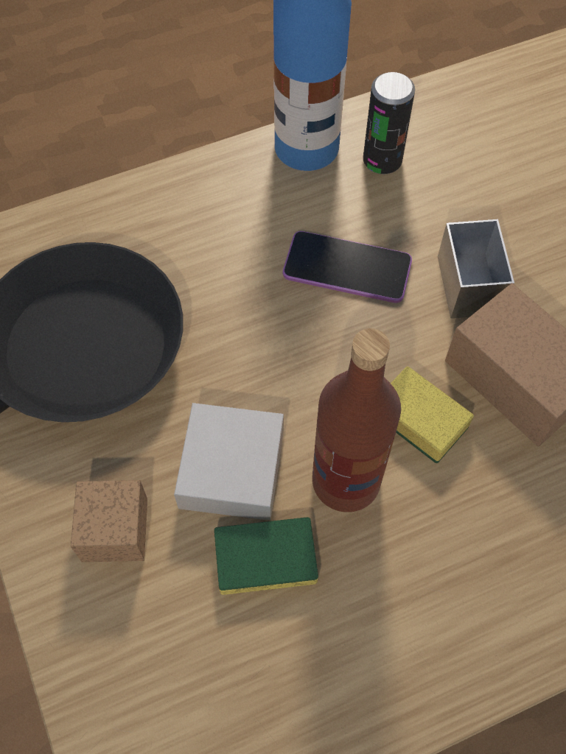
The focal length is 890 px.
So how far away from us is the box at (109, 521) in this picture? A rough figure will do. Reply in plain English. About 90cm.
Taking the sponge at (265, 556) as the reference, how far behind it is the bin at (473, 264) in depth? A rough figure will do. Reply in plain English. The bin at (473, 264) sits 19cm further back.
Could you estimate how far the surface at (208, 266) is from the camera? A rough figure will do. Reply in plain English. Its depth is about 111cm.
I need to know which of the surface at (28, 352) and the surface at (122, 82) is farther from the camera. Reply in plain English. The surface at (122, 82), I'd say.
250cm: is the surface at (303, 133) farther than that from the camera? (yes/no) No.
